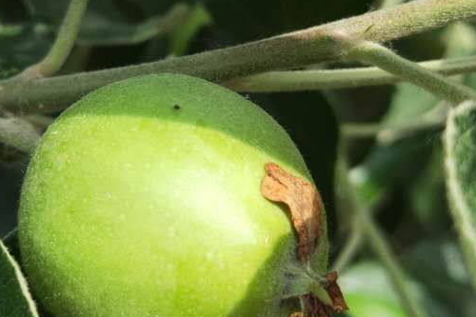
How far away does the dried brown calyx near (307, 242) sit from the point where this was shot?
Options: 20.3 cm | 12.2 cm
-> 20.3 cm
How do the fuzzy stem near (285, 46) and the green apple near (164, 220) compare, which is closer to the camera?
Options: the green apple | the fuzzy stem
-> the green apple
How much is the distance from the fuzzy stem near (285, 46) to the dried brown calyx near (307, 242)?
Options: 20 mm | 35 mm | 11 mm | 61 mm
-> 35 mm
